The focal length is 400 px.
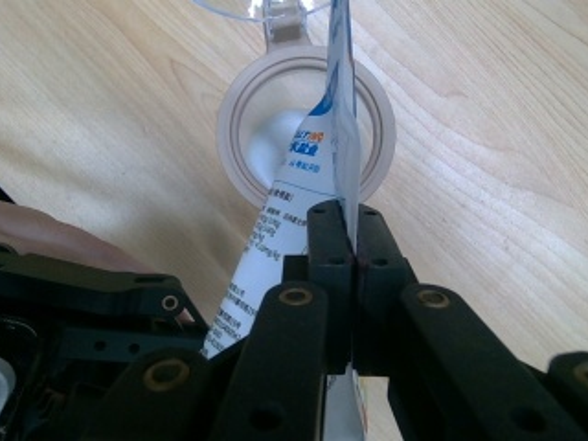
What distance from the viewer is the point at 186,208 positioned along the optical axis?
268 millimetres

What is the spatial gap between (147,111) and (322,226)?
21.3cm

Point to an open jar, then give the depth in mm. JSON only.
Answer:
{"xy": [271, 135], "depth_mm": 183}

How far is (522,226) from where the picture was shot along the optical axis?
26.6 cm

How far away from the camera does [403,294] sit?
0.074 meters

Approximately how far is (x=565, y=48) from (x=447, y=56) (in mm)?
83

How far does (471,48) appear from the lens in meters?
0.269

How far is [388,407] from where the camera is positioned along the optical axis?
0.264 metres

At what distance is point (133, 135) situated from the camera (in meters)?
0.269

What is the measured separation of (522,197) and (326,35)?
174mm

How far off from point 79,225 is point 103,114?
0.246 ft

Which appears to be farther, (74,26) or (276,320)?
(74,26)

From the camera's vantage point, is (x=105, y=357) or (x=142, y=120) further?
(x=142, y=120)

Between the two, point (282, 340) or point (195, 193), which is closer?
point (282, 340)

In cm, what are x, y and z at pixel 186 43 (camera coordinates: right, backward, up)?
(-7.2, -27.0, 11.9)

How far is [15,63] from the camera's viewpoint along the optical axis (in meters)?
0.270

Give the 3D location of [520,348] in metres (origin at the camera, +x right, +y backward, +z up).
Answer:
(0.155, -0.265, -0.087)

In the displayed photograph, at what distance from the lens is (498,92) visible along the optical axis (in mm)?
268
